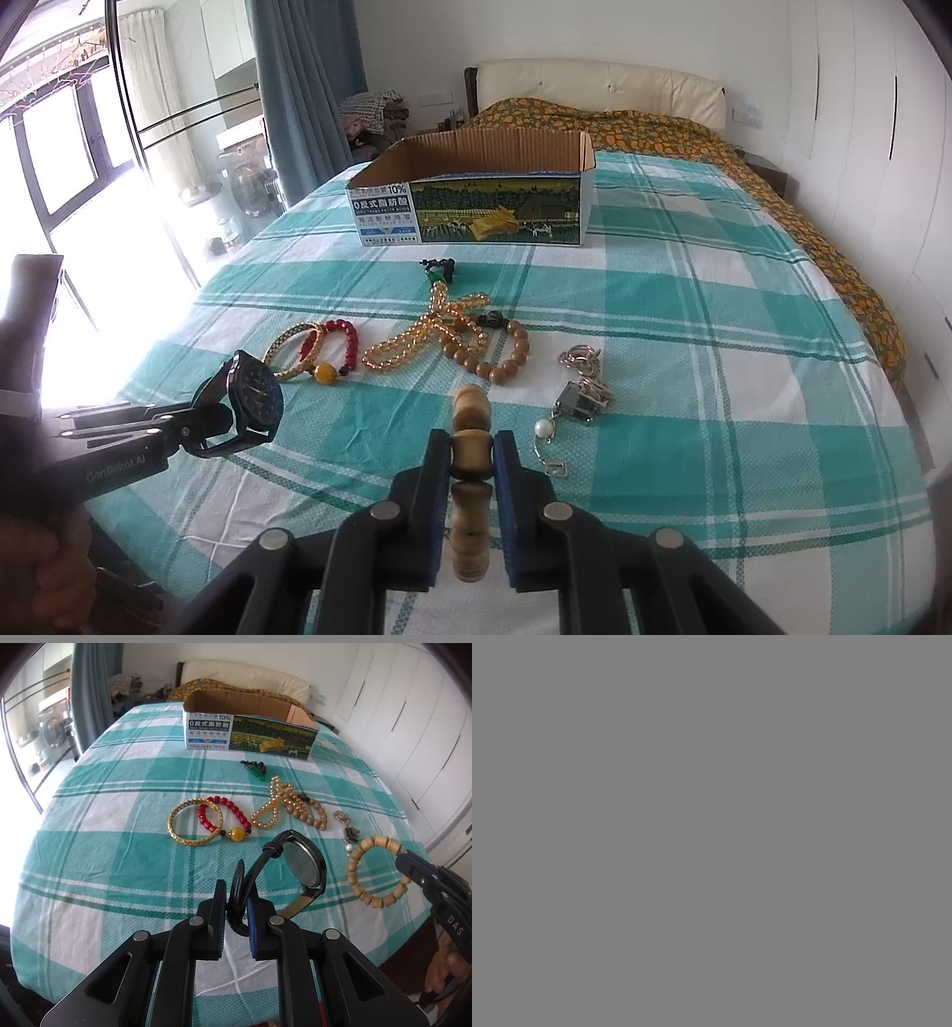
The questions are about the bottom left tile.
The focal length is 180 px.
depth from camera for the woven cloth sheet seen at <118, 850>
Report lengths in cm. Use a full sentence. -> The estimated depth of the woven cloth sheet seen at <118, 850> from the camera is 17.9 cm.
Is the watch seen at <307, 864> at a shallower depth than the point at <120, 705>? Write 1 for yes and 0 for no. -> 1
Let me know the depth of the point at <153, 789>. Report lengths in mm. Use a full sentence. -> The distance from the camera to the point at <153, 789> is 244 mm.
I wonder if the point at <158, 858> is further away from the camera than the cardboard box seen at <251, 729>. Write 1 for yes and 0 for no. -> 0
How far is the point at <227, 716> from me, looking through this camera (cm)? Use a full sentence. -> In this image, the depth of the point at <227, 716> is roughly 27.5 cm.
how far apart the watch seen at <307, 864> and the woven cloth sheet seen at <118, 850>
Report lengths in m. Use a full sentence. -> The segment joining the watch seen at <307, 864> and the woven cloth sheet seen at <118, 850> has a length of 0.193 m.
